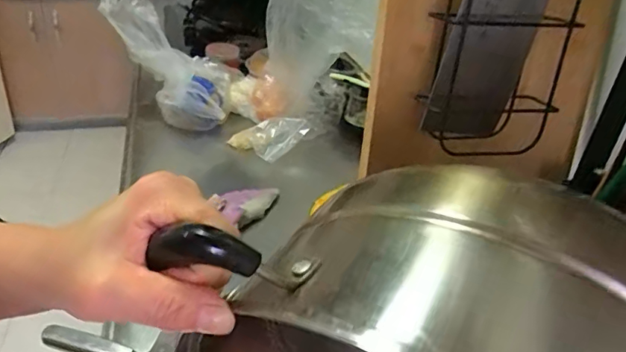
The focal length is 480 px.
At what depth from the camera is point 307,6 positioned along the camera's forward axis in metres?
0.860

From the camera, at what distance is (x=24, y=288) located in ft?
0.760

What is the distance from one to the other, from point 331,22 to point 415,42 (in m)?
0.357

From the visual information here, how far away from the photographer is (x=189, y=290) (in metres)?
0.206

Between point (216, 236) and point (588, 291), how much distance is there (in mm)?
150

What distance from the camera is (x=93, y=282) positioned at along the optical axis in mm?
205

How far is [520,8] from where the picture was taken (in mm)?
494

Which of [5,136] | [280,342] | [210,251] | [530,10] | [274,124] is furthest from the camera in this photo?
[5,136]

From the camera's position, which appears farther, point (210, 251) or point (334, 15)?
point (334, 15)

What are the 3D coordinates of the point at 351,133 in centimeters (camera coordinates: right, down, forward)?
(8.4, -9.8, 110.8)

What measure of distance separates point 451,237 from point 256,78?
3.202 ft

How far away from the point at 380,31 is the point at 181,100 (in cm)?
58.4

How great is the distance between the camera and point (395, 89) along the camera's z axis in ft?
1.830

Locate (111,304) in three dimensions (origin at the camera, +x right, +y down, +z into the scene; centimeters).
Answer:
(-8.5, 5.4, 20.3)

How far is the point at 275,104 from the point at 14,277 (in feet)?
2.804

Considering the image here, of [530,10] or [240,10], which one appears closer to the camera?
[530,10]

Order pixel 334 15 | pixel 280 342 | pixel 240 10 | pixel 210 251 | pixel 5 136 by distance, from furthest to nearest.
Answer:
1. pixel 5 136
2. pixel 240 10
3. pixel 334 15
4. pixel 280 342
5. pixel 210 251

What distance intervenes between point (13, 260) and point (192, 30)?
158.2 centimetres

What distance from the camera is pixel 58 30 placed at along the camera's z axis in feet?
7.519

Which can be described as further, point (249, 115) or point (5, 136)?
point (5, 136)

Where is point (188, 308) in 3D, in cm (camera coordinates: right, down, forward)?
(-5.3, 5.5, 20.5)

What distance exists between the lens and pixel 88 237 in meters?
0.217

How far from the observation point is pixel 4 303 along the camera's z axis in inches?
9.97
